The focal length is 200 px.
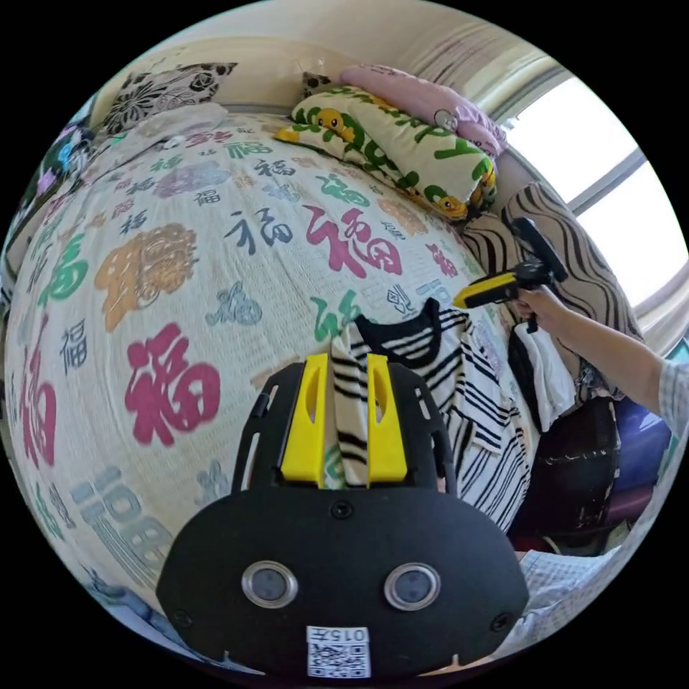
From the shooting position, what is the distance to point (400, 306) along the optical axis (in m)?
0.315

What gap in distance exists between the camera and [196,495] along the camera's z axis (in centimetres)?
12.6

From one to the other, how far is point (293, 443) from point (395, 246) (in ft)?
1.391

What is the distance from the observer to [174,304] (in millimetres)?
173

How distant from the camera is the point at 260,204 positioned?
0.273 m

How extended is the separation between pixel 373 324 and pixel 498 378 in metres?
0.364

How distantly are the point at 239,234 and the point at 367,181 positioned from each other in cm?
48.7

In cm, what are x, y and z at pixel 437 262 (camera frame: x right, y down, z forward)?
(22.5, -22.8, 45.5)

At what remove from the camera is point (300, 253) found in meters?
0.267

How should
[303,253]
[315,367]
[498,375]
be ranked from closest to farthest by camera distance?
[315,367] → [303,253] → [498,375]

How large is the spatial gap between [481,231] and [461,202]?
0.188 metres

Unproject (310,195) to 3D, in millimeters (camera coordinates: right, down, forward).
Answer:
(-79, -319, 335)

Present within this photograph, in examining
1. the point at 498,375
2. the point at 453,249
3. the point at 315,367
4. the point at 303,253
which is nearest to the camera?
the point at 315,367

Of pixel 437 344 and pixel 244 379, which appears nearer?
pixel 244 379

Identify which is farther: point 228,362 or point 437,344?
point 437,344

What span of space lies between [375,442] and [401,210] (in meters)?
0.640

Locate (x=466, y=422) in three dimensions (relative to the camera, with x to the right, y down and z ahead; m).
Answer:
(0.186, 0.110, 0.274)

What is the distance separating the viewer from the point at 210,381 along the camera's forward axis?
0.559 ft

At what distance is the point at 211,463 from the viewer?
0.145m

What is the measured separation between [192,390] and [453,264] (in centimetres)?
65.0

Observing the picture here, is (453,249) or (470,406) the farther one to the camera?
(453,249)

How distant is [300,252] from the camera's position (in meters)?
0.268

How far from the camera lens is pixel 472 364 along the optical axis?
1.144ft
